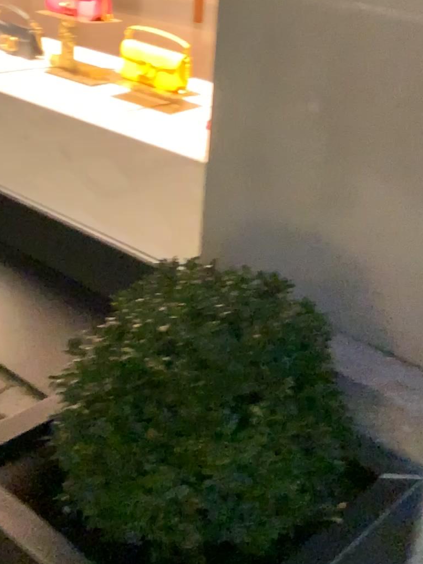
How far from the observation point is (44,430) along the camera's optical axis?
4.55ft

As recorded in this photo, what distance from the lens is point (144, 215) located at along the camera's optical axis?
2.64 metres

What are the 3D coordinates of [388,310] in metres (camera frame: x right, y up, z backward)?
(0.27, -0.04, -1.38)

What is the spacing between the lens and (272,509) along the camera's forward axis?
1.13 metres

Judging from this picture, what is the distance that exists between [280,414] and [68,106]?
1971 mm

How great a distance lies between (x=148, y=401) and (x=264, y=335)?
167 mm

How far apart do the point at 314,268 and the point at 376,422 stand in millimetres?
272

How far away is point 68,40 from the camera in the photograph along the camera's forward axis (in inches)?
137

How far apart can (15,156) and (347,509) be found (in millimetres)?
2123

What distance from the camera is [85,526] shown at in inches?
45.5

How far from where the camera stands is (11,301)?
257cm

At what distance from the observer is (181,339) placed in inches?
43.5

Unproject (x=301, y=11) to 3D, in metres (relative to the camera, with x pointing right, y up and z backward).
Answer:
(0.14, 0.41, -1.31)

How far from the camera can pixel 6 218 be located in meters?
2.84

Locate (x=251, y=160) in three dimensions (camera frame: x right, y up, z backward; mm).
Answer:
(68, 202, -1465)

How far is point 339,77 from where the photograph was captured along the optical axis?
4.28ft
